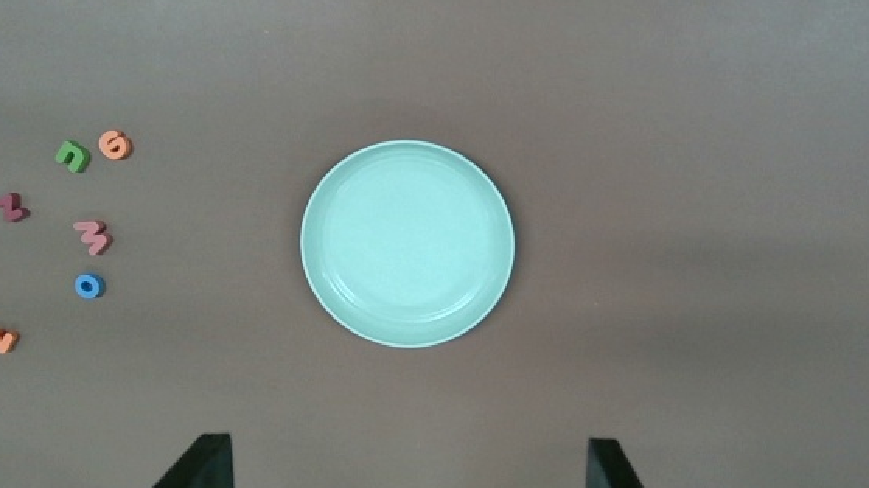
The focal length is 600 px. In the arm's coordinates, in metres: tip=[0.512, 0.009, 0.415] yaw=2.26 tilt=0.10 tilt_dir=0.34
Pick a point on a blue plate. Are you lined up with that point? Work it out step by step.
Blue plate: at (408, 226)
Going straight down, the gripper lands at: (453, 205)
Offset right in the picture ~ -0.044 m
Offset up in the picture ~ -0.020 m
Picture right, in the arm's axes = (cos(yaw), sin(yaw)) = (cos(2.26), sin(2.26)) = (-0.636, 0.772)
Picture up, in the arm's axes = (-sin(yaw), cos(yaw)) = (-0.772, -0.636)
Move = offset right * picture right + offset up * picture up = -0.044 * (-0.636, 0.772) + (-0.020) * (-0.772, -0.636) = (0.043, -0.021) m
Target = tip + move = (0.512, 0.009) + (0.043, -0.021) = (0.555, -0.012) m
Length of the move = sqrt(0.043**2 + (-0.021)**2) = 0.048 m
Lined up (within 0.02 m)? 0.048 >= 0.02, so no
